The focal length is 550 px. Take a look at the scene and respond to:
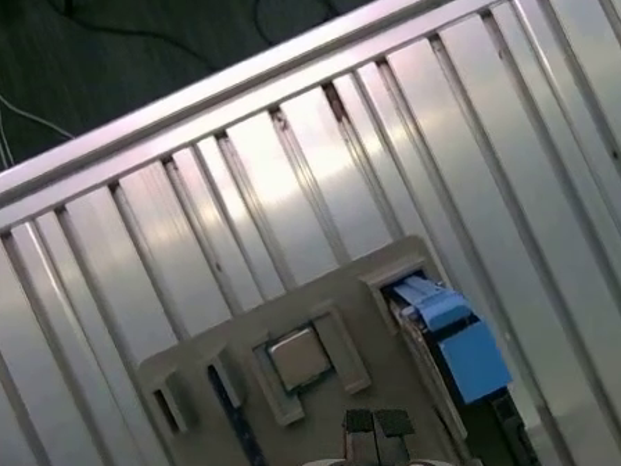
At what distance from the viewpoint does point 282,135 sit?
0.38m

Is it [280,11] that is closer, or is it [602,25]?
[602,25]

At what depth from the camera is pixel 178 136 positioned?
0.38 metres

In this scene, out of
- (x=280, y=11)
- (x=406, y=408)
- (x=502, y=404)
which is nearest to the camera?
(x=502, y=404)

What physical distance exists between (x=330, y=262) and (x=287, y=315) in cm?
4.5

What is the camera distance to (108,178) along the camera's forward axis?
0.38m

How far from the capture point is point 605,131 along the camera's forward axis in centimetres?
36.9

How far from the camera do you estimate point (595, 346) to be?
1.192ft

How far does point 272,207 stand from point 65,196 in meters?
0.14

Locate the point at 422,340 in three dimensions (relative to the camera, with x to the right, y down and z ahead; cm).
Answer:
(4.5, 4.3, 22.0)

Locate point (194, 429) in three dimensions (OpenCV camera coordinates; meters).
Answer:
(-0.075, 0.128, 0.364)

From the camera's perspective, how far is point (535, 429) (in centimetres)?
36.4

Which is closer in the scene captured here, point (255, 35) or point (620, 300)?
point (620, 300)

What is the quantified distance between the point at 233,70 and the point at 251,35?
2.964ft

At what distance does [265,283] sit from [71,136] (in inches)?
39.92

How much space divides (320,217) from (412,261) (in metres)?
0.07

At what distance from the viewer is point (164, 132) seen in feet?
1.25

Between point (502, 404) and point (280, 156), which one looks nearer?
point (502, 404)

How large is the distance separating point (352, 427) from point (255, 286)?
0.23 m

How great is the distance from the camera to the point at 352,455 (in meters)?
0.14

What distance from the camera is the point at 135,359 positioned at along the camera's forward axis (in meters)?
0.38

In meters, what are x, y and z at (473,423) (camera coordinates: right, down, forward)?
(0.064, 0.075, 0.213)

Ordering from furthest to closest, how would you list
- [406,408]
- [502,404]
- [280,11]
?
1. [280,11]
2. [406,408]
3. [502,404]
